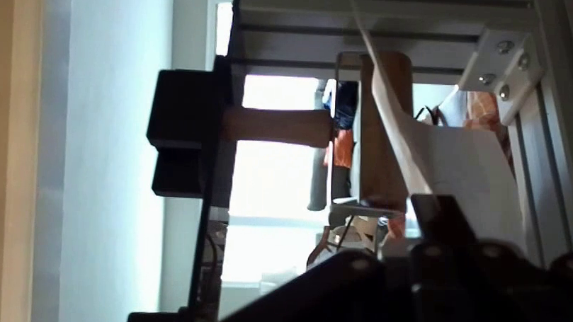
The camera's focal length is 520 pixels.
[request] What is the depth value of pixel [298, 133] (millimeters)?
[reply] Pixel [298, 133] appears at a camera distance of 362 mm.
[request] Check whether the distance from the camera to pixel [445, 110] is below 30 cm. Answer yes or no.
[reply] no
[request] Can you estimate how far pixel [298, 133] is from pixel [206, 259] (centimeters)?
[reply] Measured in 3D, the distance from pixel [206, 259] to pixel [298, 133] is 10.9 cm.
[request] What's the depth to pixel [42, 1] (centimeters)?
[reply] Pixel [42, 1] has a depth from the camera of 227.9 cm.
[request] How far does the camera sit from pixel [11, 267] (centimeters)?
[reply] In this image, the depth of pixel [11, 267] is roughly 220.5 cm.
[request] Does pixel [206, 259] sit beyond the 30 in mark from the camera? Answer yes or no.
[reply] no
